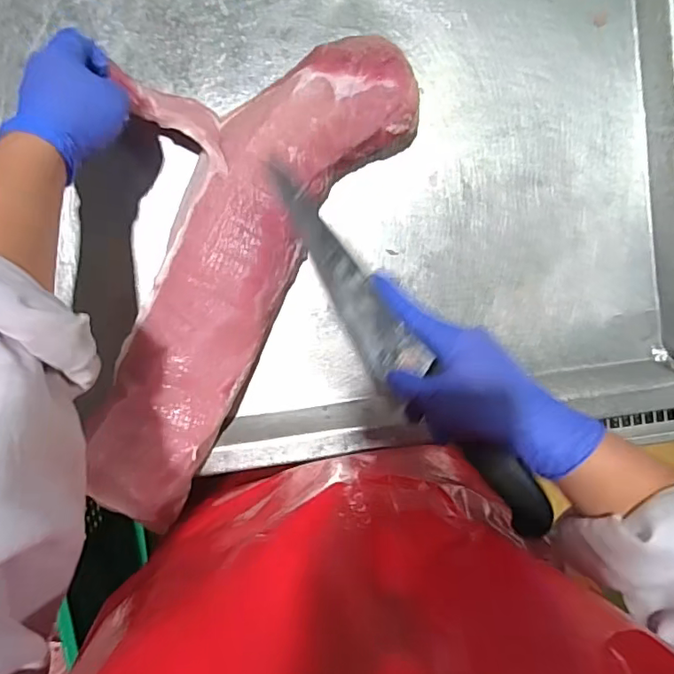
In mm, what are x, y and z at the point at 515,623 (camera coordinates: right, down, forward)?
(78, 125, 229)

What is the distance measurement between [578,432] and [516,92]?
36.2 cm

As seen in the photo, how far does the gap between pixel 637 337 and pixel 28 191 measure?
559 mm

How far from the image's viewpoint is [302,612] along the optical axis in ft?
0.810

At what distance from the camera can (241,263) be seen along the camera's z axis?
471mm

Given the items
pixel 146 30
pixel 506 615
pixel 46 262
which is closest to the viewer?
pixel 506 615

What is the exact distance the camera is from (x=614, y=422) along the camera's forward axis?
1454mm

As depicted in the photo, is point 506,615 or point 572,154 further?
point 572,154

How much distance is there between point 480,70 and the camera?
0.525m

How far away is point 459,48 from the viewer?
524mm

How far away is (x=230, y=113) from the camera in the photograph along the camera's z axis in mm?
502

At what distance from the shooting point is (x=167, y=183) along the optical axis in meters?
0.522

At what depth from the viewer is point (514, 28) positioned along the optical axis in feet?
1.713

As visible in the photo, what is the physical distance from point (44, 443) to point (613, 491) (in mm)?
330

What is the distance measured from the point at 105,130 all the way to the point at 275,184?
0.456ft

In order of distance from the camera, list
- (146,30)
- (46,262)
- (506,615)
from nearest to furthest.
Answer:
(506,615) < (46,262) < (146,30)

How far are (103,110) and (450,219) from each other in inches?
12.77

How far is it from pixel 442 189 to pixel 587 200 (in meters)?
0.150

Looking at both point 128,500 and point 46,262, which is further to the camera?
point 128,500

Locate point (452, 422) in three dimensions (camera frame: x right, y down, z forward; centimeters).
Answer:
(8.2, 6.0, 37.1)

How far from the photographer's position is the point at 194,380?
18.71 inches

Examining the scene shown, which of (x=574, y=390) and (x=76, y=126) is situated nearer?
(x=76, y=126)

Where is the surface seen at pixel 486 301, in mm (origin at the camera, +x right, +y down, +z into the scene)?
(153, -37, 538)
